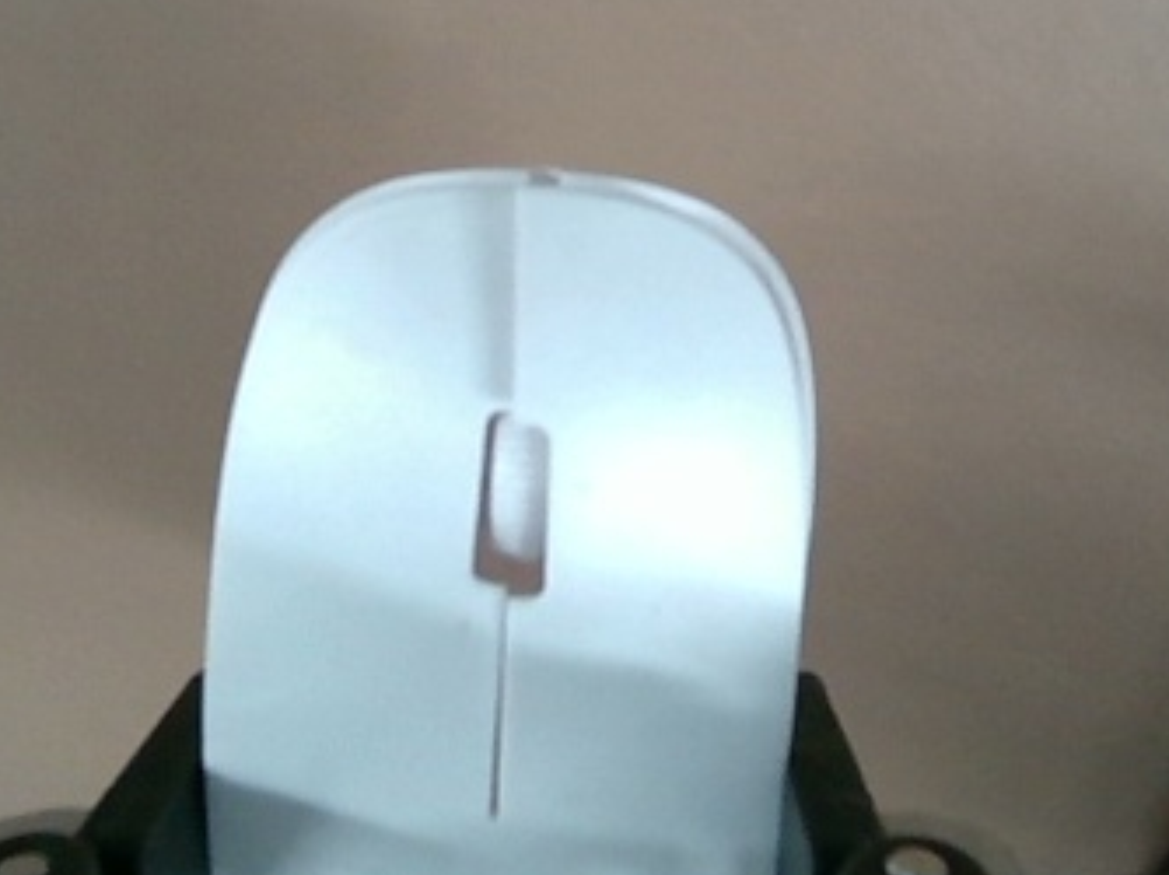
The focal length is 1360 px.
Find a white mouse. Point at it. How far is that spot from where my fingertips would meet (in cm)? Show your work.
Where the fingertips would meet: at (503, 783), depth ≈ 16.4 cm
White mouse: at (512, 544), depth ≈ 12.5 cm
Ahead = object depth - fingertip depth = 12.5 - 16.4 = -3.9 cm
Right of the fingertips ≈ 0.3 cm
Down from the fingertips ≈ -3.7 cm
Total distance = sqrt(ahead^2 + right^2 + down^2) = sqrt((-3.9)^2 + 0.3^2 + (-3.7)^2) = 5.4 cm
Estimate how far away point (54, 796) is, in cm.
30.8
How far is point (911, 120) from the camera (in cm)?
25.1
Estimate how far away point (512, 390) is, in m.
0.124
